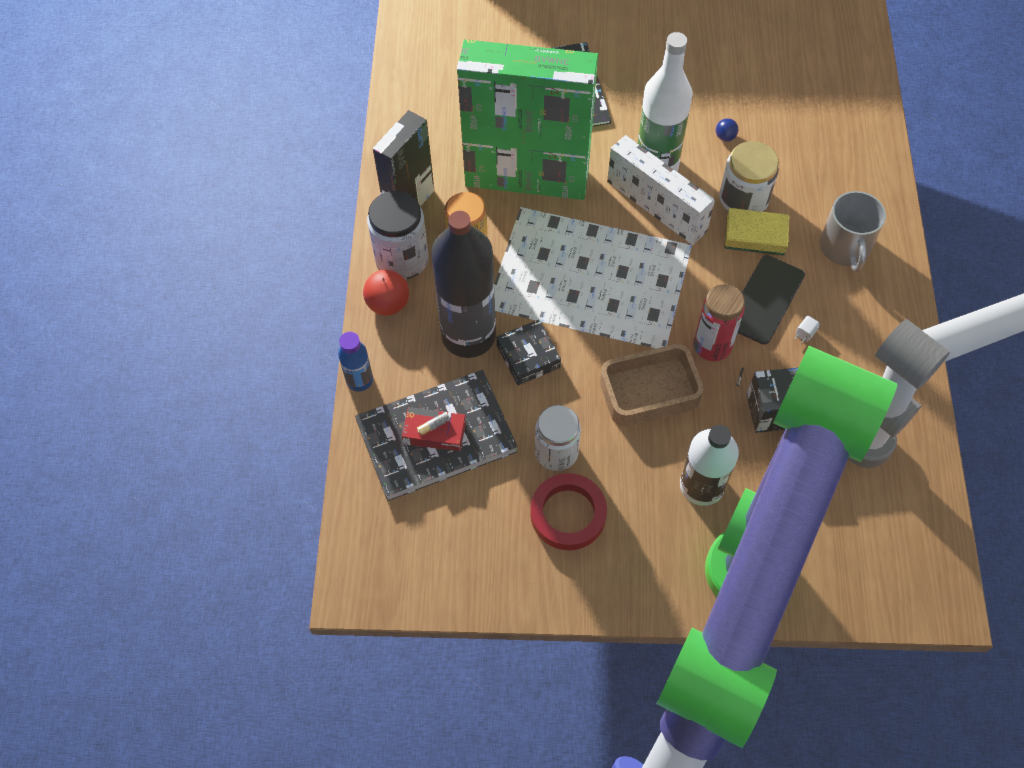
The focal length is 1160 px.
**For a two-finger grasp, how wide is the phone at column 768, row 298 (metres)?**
0.08

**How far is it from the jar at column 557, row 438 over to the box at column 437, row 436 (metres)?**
0.19

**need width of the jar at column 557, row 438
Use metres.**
0.06

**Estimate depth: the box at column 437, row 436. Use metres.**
1.73

